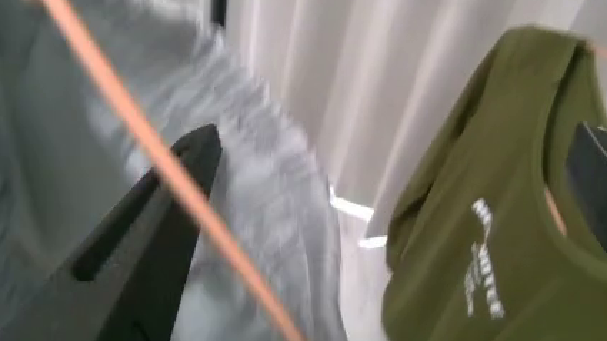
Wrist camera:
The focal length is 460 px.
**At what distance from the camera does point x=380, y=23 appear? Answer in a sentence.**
From the viewpoint of this photo, point x=380, y=23 is 117.0 centimeters away.

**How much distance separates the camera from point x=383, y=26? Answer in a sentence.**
Looking through the camera, point x=383, y=26 is about 116.5 centimeters away.

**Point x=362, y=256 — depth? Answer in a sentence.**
Measured from the camera, point x=362, y=256 is 145.1 centimeters away.

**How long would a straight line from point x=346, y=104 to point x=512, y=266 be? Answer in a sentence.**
In the real scene, point x=346, y=104 and point x=512, y=266 are separated by 96.6 centimeters, point to point.

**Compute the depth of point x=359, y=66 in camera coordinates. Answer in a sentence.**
Point x=359, y=66 has a depth from the camera of 128.1 centimeters.

